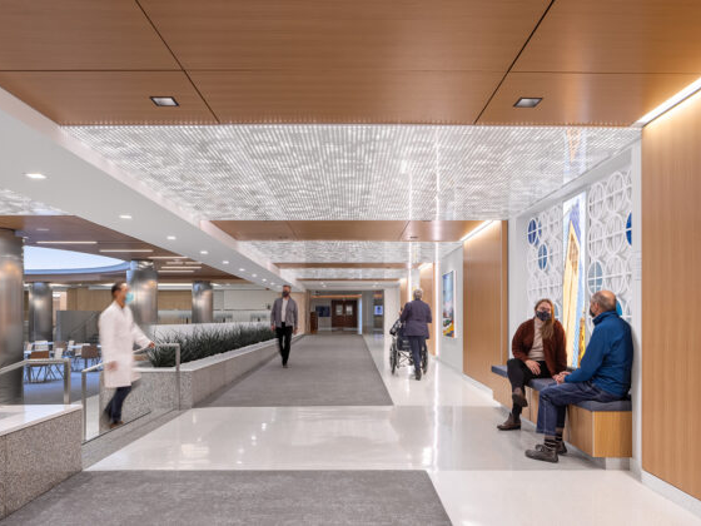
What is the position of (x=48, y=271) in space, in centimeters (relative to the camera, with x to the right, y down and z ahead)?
(-1130, 30, 2057)

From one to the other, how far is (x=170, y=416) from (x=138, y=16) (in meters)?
4.74

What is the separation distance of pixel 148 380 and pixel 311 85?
4.64 meters

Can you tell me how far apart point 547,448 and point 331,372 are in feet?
21.2

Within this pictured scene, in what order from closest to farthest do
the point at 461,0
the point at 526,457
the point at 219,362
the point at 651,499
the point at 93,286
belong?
the point at 461,0, the point at 651,499, the point at 526,457, the point at 219,362, the point at 93,286

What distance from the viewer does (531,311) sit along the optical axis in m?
7.60

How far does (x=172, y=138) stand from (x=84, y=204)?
242 centimetres

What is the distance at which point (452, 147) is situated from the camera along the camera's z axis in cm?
461

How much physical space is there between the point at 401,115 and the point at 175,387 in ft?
14.7

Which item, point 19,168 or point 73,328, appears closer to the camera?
point 19,168

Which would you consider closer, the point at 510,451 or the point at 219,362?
the point at 510,451

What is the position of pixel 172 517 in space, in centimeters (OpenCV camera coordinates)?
(-102, 145, 314)

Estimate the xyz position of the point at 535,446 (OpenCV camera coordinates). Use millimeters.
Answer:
(1602, 1591, 4762)

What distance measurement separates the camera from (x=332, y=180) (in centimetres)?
581

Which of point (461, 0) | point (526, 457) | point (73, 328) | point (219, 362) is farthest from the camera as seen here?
point (73, 328)

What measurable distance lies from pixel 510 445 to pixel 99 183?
14.8 ft

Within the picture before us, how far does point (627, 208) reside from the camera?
5119mm

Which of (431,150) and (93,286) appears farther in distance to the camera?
(93,286)

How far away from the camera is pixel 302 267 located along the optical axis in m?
17.2

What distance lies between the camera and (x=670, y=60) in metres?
2.91

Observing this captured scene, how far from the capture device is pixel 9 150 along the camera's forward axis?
4065 mm

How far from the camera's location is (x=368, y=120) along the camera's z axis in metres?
3.84

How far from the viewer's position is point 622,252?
17.0 feet
